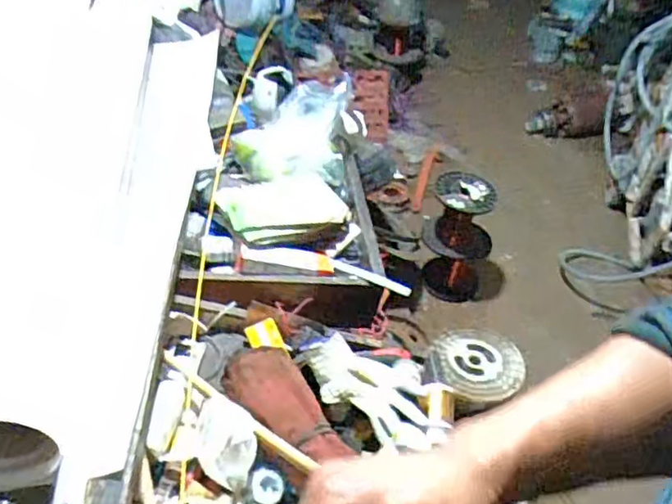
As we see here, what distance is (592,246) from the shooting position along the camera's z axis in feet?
7.843

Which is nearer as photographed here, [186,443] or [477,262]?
[186,443]

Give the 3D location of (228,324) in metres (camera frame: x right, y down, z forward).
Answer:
(-0.159, 0.109, 0.917)

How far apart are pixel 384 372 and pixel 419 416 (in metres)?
0.078

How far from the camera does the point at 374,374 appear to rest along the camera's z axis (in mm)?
856

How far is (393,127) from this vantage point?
9.515ft

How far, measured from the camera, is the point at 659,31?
213.2 centimetres

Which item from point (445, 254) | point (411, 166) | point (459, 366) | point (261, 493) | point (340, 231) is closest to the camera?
point (261, 493)

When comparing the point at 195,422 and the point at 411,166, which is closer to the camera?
the point at 195,422

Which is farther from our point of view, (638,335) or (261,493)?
(261,493)

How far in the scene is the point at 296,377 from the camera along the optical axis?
2.657ft

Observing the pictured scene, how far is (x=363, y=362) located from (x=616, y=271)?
152.0cm

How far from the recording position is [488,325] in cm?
221.8

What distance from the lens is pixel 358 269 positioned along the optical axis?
1026 mm

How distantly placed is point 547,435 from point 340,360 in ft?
1.763

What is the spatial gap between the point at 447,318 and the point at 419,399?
1303 mm

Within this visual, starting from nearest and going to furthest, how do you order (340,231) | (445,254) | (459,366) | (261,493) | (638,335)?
(638,335) → (261,493) → (340,231) → (459,366) → (445,254)

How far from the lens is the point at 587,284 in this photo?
2.008 m

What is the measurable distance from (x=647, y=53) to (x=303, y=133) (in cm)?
186.6

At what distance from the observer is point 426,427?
0.834 metres

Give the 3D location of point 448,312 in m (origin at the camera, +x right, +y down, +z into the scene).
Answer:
(0.404, 0.215, 2.110)

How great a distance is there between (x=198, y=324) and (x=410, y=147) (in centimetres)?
214.4

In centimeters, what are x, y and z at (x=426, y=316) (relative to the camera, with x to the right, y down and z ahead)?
(31.6, 22.2, 205.4)
